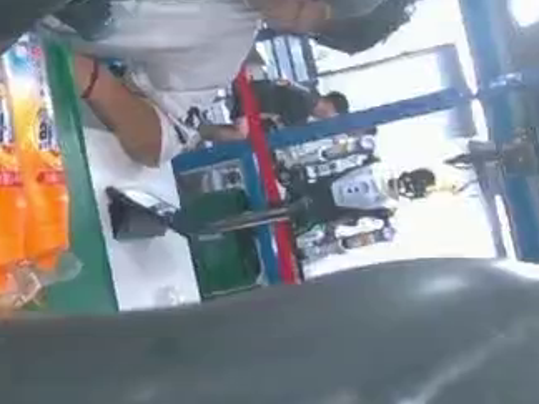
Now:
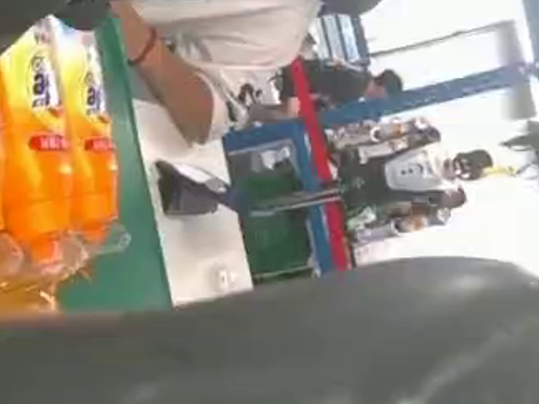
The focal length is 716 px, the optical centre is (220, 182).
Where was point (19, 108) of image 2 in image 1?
out of view
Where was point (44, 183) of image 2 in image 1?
out of view
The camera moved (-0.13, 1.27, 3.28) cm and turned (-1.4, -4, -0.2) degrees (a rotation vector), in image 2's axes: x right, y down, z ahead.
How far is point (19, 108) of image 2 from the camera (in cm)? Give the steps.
Match in image 1: out of view, so can't triangulate
Estimated depth ≈ 50.0 cm
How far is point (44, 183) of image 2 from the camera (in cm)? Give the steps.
Match in image 1: out of view, so can't triangulate
Estimated depth ≈ 51.8 cm
